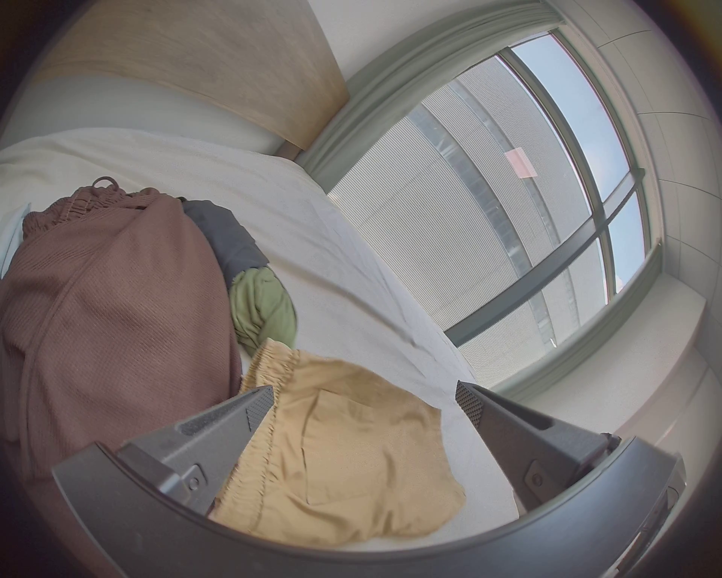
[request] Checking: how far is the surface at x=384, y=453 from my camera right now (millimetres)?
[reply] 234
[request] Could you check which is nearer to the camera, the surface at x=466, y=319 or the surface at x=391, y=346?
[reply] surface at x=391, y=346
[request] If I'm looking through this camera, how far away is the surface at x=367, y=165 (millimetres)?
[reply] 1015
